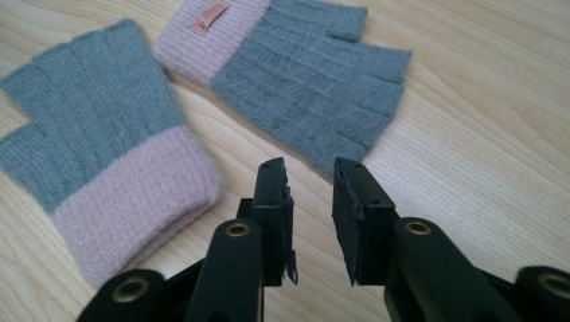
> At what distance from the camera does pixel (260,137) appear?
0.176 m
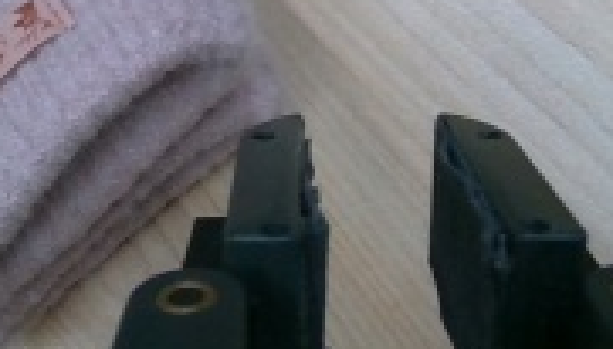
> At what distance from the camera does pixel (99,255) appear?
0.146 m
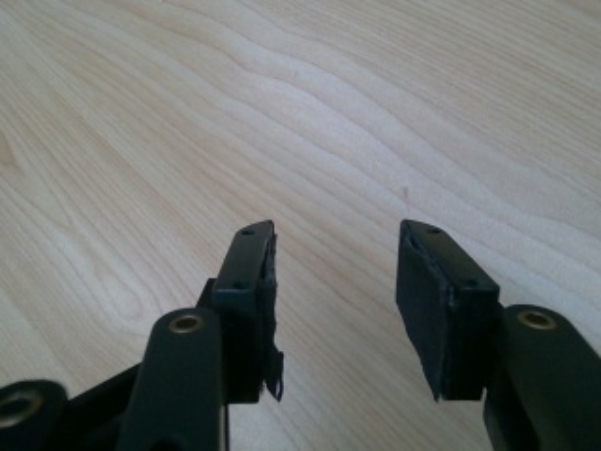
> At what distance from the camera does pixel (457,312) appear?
0.070 m
